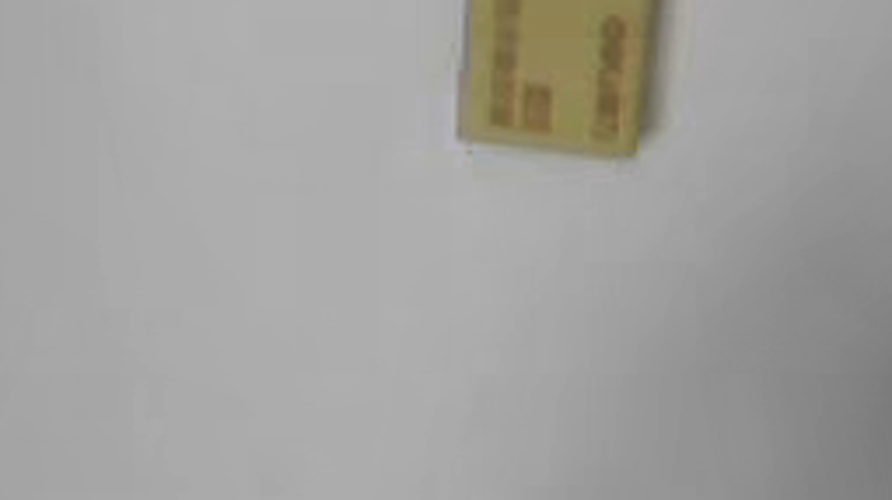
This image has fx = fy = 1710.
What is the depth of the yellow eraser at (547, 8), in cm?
19.4
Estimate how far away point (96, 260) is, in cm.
22.2
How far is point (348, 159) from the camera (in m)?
0.216
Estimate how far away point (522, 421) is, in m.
0.229
